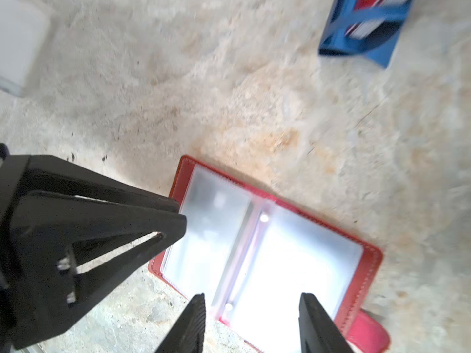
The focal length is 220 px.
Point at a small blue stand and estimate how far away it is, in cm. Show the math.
Location: (375, 47)
Opposite edges: (332, 8), (400, 31)
Span in the image = √((400 − 332)² + (31 − 8)²) = 72 px
Physical span ≈ 4.3 cm
Distance from the camera = focal length × physical span ÷ span in the image = 220 × 4.3 ÷ 72 = 13.1 cm
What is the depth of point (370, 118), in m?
0.14
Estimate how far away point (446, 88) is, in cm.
12.9
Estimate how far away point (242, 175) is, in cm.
17.3
